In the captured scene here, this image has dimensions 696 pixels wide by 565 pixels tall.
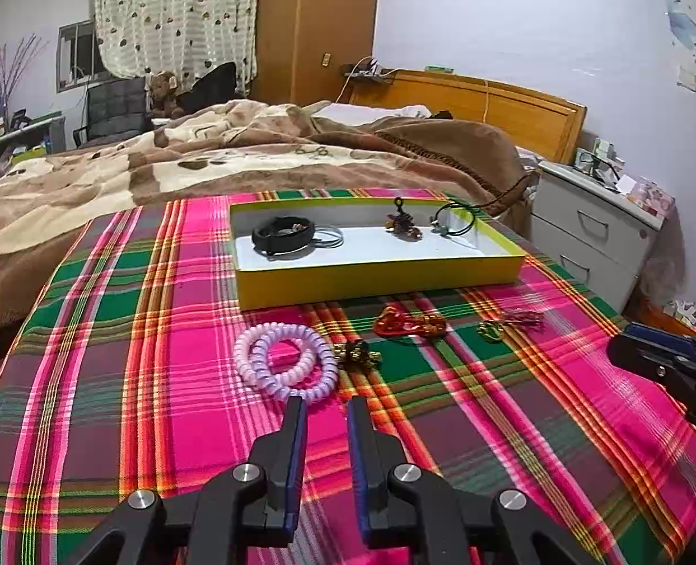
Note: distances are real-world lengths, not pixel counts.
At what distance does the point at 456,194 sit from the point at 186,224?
0.671m

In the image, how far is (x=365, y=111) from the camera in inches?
63.53

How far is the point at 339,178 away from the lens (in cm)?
78.0

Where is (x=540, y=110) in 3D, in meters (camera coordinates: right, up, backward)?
(0.783, 0.717, -1.115)

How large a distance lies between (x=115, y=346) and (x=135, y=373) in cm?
3.5

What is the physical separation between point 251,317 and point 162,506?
0.188 meters

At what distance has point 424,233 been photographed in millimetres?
407

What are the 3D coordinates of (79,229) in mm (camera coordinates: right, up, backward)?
(-483, 112, -481)

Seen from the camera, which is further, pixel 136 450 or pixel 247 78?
pixel 247 78

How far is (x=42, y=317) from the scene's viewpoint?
0.668 ft

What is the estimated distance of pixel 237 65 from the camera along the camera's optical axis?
216.6cm

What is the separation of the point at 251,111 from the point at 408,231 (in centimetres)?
125.0

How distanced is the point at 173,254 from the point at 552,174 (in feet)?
3.188

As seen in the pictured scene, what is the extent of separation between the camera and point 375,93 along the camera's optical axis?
1.889 meters

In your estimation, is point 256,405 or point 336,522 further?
point 256,405

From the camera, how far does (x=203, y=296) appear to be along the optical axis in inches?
10.14

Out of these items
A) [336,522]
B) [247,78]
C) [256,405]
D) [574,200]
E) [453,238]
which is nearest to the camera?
[336,522]

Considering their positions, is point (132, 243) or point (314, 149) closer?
point (132, 243)

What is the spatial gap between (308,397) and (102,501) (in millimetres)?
126

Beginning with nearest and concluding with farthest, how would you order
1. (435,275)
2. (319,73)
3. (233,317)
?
(233,317) → (435,275) → (319,73)

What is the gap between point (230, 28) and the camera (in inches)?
78.60

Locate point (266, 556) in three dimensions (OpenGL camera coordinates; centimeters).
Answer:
(-3.3, -11.3, -10.6)

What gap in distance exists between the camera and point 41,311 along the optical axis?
0.210m
